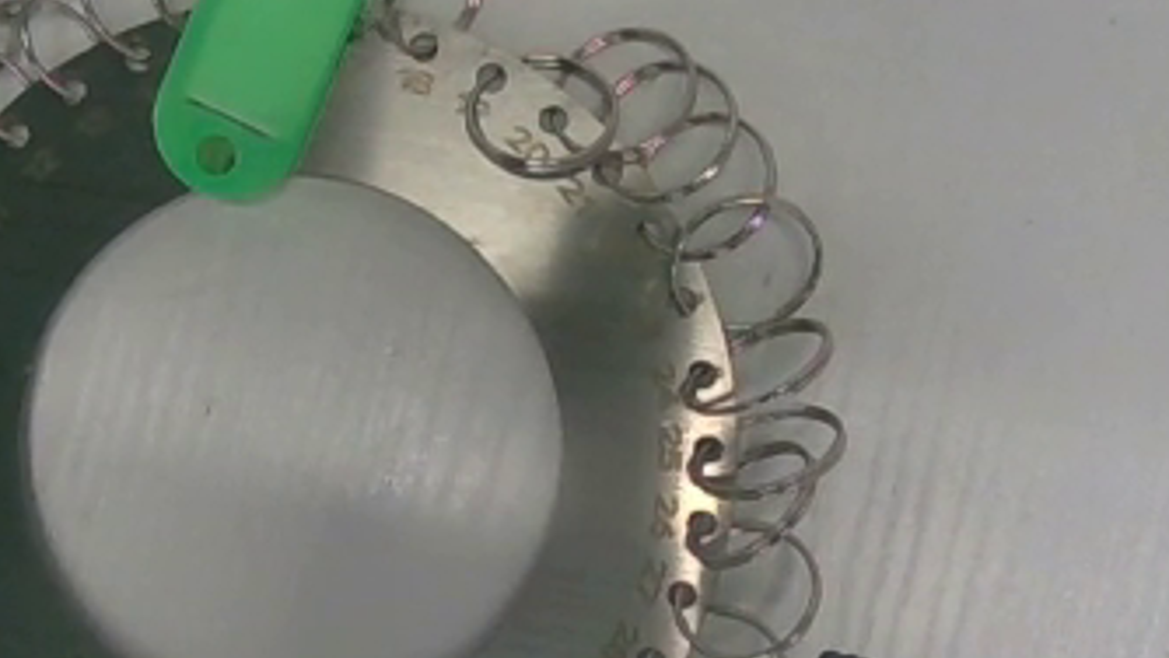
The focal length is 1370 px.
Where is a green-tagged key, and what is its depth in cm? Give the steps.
Pixel: (281, 5)
Opposite edges: (194, 7), (336, 66)
Size in the image = sqrt((336 - 194)**2 + (66 - 7)**2) = 154 px
Actual size ~ 2.2 cm
Distance = focal length * actual size / size in the image = 1370 * 2.2 / 154 = 19.6 cm
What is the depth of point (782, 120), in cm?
20.7
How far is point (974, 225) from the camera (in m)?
0.20
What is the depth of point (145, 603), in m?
0.22
